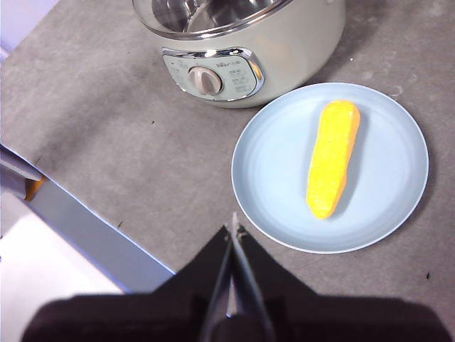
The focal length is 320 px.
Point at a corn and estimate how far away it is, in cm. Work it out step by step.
Location: (340, 117)
Edge pixels: (317, 217), (344, 100)
Apparent span = √((344 − 317)² + (217 − 100)²) = 120 px
Actual span ≈ 12.8 cm
Distance from the camera = focal length × actual span ÷ apparent span = 320 × 12.8 ÷ 120 = 34.1 cm
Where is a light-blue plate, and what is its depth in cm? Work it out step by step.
Location: (387, 170)
Edge pixels: (232, 168), (428, 168)
Apparent span = 428 − 232 = 196 px
Actual span ≈ 19.8 cm
Distance from the camera = focal length × actual span ÷ apparent span = 320 × 19.8 ÷ 196 = 32.3 cm
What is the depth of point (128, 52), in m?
0.58
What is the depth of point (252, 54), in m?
0.33
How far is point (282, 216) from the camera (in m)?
0.35
